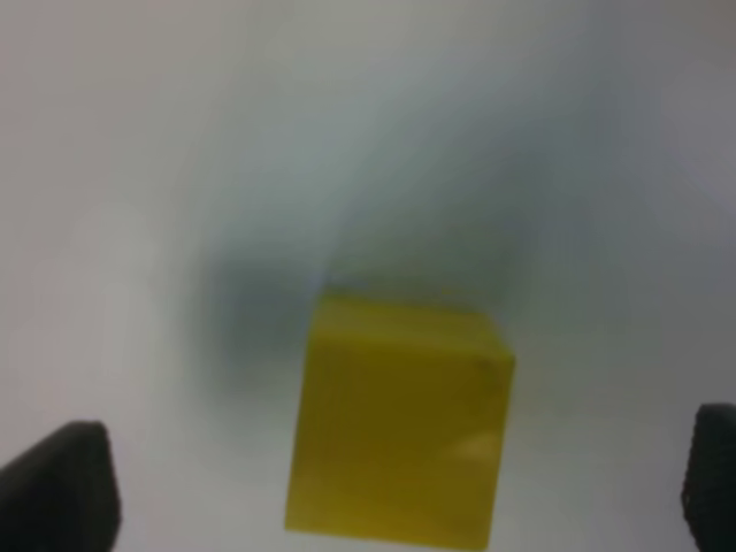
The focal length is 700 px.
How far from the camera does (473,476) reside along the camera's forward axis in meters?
0.129

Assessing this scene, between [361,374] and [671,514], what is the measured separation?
0.317 feet

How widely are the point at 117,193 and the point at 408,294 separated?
0.070 m

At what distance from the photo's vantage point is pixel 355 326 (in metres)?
0.137

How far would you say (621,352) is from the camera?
168mm

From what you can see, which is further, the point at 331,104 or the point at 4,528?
the point at 331,104

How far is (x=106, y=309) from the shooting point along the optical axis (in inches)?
6.39

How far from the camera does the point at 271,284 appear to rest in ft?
0.535

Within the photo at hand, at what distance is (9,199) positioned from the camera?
159mm

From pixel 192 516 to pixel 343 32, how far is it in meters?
0.118

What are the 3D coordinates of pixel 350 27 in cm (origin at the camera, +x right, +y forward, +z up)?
(-0.5, 15.8, 5.6)

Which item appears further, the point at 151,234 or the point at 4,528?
the point at 151,234

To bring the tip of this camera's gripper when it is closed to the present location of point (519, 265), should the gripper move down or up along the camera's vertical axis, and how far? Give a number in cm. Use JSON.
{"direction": "up", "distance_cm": 3.3}

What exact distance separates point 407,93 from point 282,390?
2.95 inches

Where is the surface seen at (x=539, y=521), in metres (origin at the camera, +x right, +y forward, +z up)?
(0.041, 0.172, -0.060)

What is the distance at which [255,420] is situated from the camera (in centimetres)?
16.7

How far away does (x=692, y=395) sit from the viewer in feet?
0.559

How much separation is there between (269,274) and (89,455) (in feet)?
0.209

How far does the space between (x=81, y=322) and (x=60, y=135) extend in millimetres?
42

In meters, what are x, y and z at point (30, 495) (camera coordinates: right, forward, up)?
(-0.045, 0.094, -0.029)

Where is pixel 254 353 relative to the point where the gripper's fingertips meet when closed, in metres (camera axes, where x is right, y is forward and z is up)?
(-0.030, 0.045, 0.012)

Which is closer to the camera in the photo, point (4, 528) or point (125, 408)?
point (4, 528)

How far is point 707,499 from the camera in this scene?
11.3cm

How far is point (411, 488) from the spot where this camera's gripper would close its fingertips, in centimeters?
1.5

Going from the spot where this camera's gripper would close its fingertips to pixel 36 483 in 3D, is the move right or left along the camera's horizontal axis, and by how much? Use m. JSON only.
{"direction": "left", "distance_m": 0.048}
